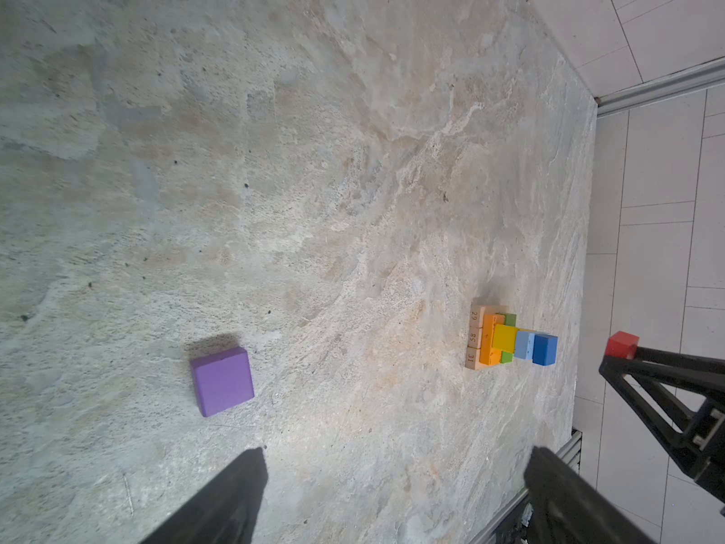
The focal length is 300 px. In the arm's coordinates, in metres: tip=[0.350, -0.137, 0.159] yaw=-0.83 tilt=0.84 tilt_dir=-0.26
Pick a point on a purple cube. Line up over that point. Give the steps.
Purple cube: at (223, 372)
Going straight down, the gripper lands at: (245, 368)
Offset right in the image: about -0.013 m
Offset up in the image: about -0.001 m
Image right, in the arm's axes = (cos(yaw), sin(yaw)) = (cos(-0.83), sin(-0.83)) = (0.675, -0.738)
Image up, in the arm's axes = (-sin(yaw), cos(yaw)) = (0.738, 0.675)
Move = offset right * image right + offset up * image up = -0.013 * (0.675, -0.738) + (-0.001) * (0.738, 0.675) = (-0.010, 0.009) m
New position = tip + move = (0.350, -0.137) + (-0.010, 0.009) = (0.340, -0.128) m
Distance to move = sqrt((-0.010)^2 + 0.009^2) = 0.013 m
Lined up already (within 0.02 m)? 0.013 < 0.02, so yes
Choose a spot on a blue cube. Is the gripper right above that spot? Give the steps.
Blue cube: at (543, 342)
Going straight down, the gripper lands at: (245, 368)
Offset right in the image: about 0.290 m
Offset up in the image: about -0.019 m (measured in the arm's xy plane; from this camera angle, the point appears above the landing spot)
Image right, in the arm's axes = (cos(yaw), sin(yaw)) = (cos(-0.83), sin(-0.83)) = (0.675, -0.738)
Image up, in the arm's axes = (-sin(yaw), cos(yaw)) = (0.738, 0.675)
Move = offset right * image right + offset up * image up = 0.290 * (0.675, -0.738) + (-0.019) * (0.738, 0.675) = (0.182, -0.227) m
New position = tip + move = (0.350, -0.137) + (0.182, -0.227) = (0.532, -0.364) m
Distance to move = sqrt(0.182^2 + (-0.227)^2) = 0.291 m
Lined up (within 0.02 m)? 0.291 >= 0.02, so no
